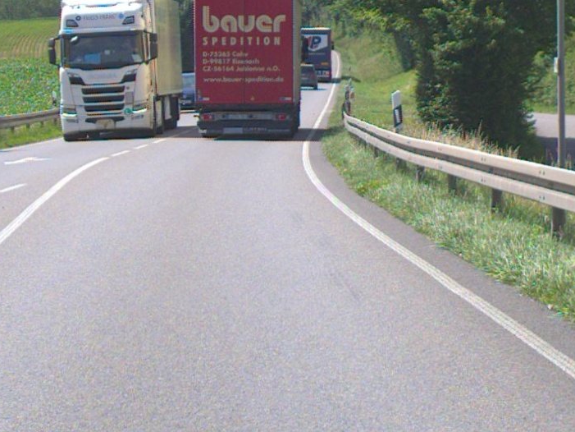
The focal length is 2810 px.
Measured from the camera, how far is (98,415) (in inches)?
494

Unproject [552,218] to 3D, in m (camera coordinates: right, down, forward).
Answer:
(2.35, 0.03, 25.00)

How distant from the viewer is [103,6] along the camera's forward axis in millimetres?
76795

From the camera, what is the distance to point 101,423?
484 inches

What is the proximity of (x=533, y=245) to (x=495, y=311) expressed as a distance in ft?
12.9

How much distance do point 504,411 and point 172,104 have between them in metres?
64.2

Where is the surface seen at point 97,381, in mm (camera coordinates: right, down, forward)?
(-938, 810, 13879)

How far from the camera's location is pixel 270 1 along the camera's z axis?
70.6 metres

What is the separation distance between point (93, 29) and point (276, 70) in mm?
7798

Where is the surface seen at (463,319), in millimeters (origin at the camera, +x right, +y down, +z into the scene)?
(1080, 632, 17312)

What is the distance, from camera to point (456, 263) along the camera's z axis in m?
22.4

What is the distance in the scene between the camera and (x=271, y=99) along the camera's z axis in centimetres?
7047

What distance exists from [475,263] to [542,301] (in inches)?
149

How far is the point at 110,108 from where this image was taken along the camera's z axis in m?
76.6

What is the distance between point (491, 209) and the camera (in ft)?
88.3

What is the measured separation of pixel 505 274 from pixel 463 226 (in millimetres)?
5410

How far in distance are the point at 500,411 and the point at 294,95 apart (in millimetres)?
58426

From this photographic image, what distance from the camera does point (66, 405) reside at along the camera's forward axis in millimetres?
12925
